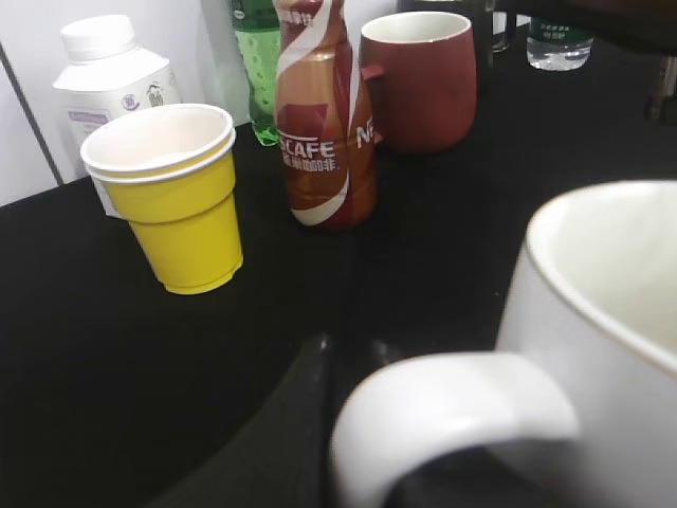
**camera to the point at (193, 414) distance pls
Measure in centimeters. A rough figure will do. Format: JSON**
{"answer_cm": 21}

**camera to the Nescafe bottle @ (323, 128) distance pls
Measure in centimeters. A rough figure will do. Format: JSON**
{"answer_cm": 27}

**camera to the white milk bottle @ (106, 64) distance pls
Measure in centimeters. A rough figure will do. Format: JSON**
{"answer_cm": 29}

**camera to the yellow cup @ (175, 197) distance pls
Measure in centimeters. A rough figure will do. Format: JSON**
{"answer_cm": 24}

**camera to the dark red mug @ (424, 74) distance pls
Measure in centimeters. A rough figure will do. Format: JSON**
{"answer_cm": 34}

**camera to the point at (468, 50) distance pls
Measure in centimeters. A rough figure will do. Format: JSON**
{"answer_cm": 35}

